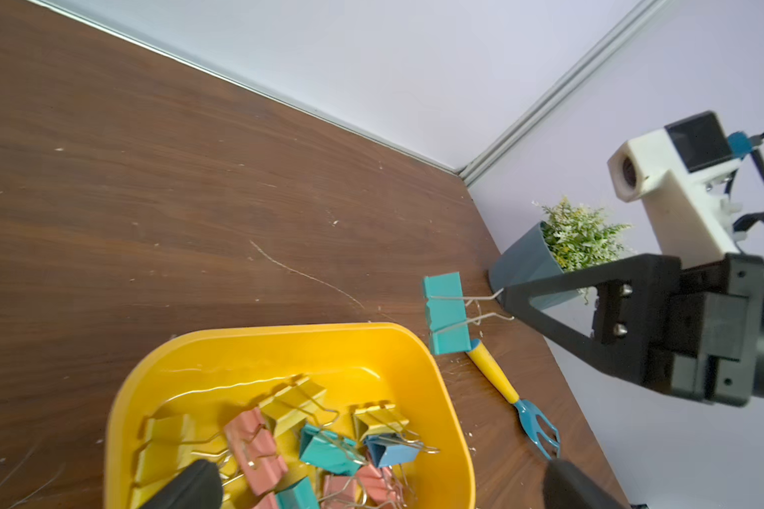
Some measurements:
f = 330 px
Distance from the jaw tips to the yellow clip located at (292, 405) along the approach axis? 129 mm.
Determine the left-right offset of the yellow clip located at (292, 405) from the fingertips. From here, 67 mm to the left.
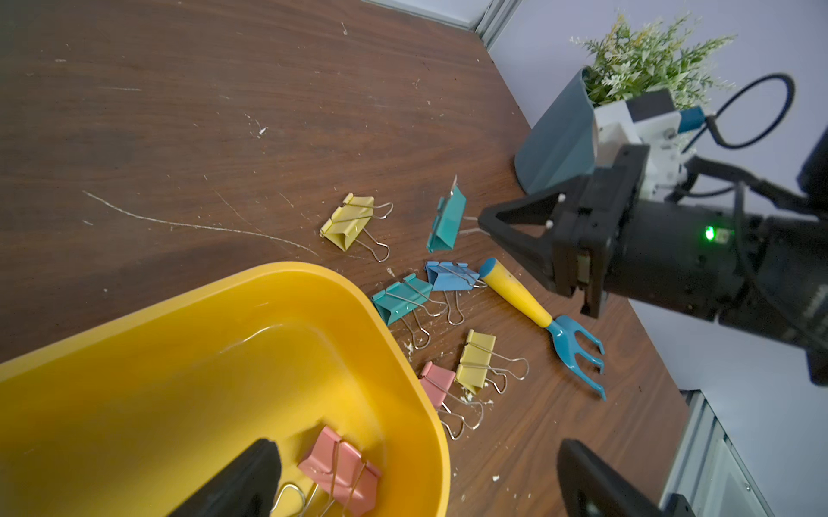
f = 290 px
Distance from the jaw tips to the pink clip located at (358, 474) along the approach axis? 53 mm.
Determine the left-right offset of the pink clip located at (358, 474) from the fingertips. From here, 37 mm to the left.
